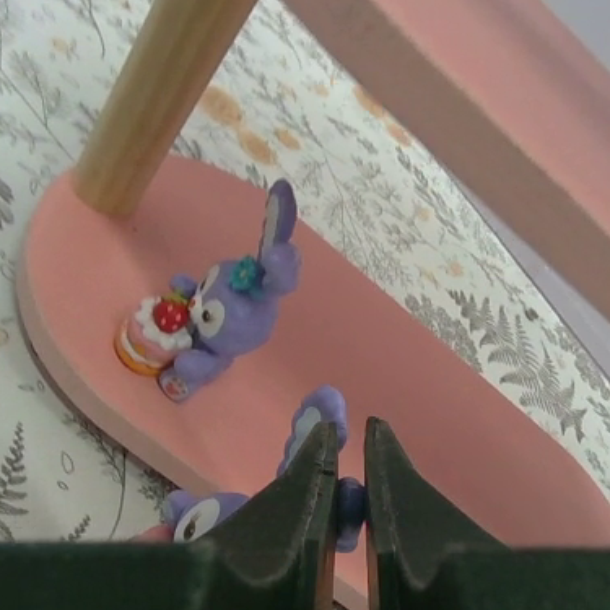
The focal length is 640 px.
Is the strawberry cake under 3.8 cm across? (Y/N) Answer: Y.
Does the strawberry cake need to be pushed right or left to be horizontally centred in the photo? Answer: Right.
